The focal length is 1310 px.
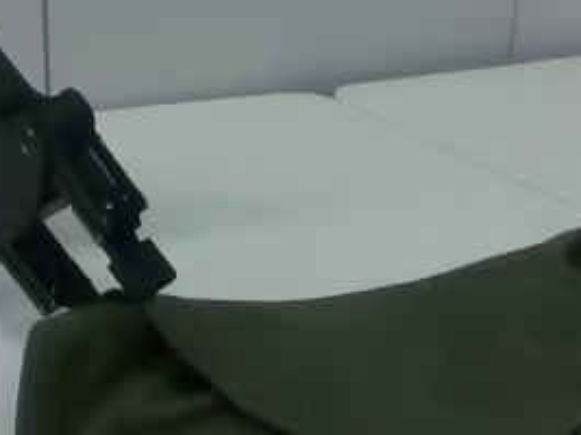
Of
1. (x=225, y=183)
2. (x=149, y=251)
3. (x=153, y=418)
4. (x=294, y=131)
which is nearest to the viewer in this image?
(x=153, y=418)

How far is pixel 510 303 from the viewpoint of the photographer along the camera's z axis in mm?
585

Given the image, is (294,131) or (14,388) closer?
(14,388)

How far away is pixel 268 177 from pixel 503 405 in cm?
32.2

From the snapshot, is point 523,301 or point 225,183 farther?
point 225,183

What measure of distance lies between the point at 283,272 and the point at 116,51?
34.1 cm

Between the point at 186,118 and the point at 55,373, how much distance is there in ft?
1.398

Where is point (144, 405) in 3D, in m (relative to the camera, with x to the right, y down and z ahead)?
(-0.054, 0.070, 0.492)

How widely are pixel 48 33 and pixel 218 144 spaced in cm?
15.2

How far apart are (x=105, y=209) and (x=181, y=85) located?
420 mm

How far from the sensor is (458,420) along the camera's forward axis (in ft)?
1.599

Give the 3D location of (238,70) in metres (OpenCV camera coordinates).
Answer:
(-0.039, -0.110, 0.984)

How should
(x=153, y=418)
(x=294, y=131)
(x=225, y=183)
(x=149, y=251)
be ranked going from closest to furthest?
(x=153, y=418) → (x=149, y=251) → (x=225, y=183) → (x=294, y=131)

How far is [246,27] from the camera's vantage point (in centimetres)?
97.7

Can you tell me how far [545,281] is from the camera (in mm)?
613

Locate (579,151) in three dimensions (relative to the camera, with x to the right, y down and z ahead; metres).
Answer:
(0.186, -0.043, 0.861)

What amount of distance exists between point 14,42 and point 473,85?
0.357m

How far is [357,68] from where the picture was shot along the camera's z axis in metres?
1.037

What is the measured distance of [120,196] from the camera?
558 millimetres

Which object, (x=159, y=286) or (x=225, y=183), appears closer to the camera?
(x=159, y=286)

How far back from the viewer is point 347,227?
712 millimetres

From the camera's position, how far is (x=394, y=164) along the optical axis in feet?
2.717

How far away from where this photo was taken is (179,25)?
3.115 feet
